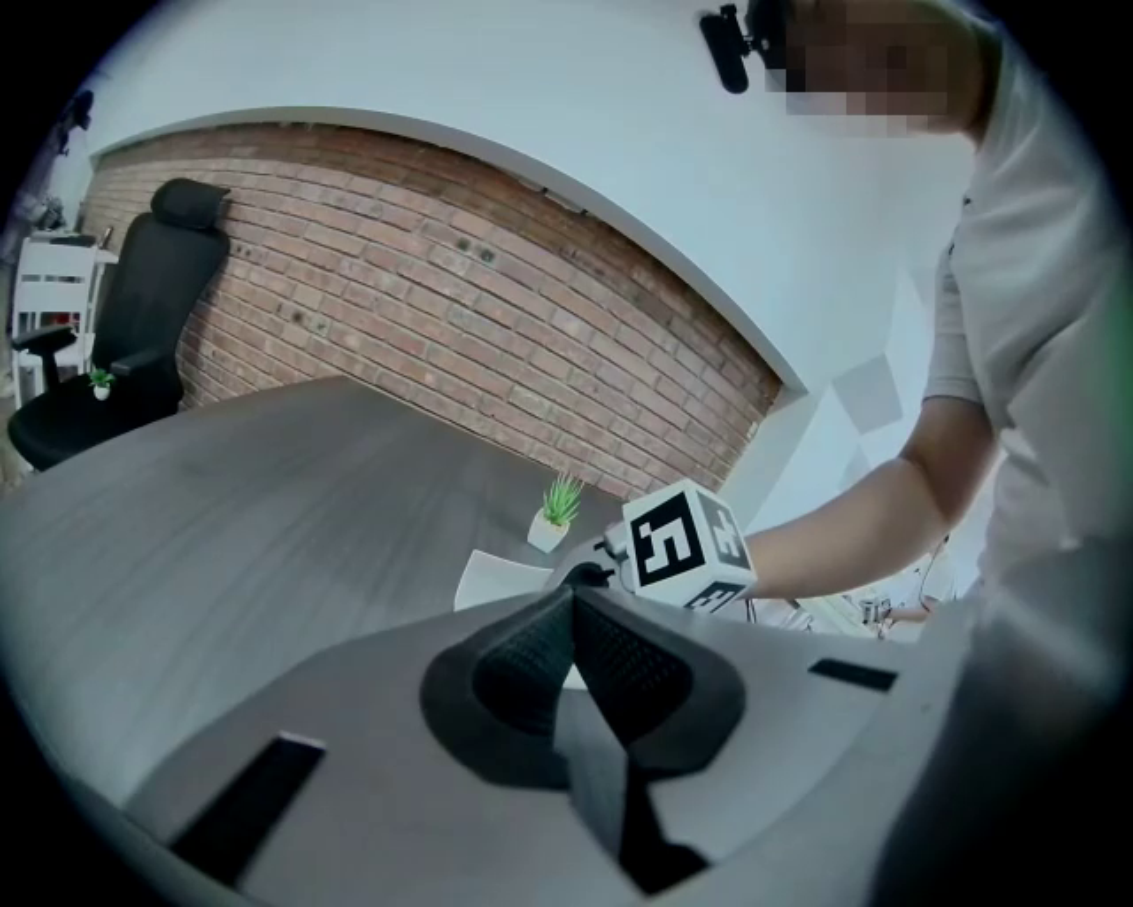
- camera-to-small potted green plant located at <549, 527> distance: 38.3 cm.
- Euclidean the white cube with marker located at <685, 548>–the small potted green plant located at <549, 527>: 26.3 cm.
